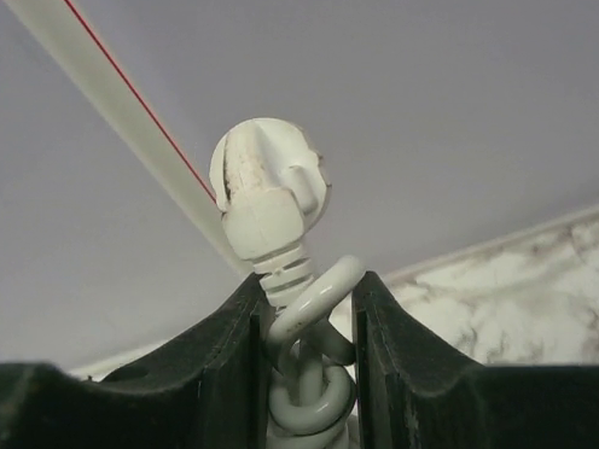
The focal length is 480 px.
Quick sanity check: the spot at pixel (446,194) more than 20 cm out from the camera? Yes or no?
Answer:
Yes
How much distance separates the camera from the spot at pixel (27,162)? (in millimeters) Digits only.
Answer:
317
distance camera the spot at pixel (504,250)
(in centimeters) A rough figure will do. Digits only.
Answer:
45
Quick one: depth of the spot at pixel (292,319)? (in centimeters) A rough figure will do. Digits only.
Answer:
12
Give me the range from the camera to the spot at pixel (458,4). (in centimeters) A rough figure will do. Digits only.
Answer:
27
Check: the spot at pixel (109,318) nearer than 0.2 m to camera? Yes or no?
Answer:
No
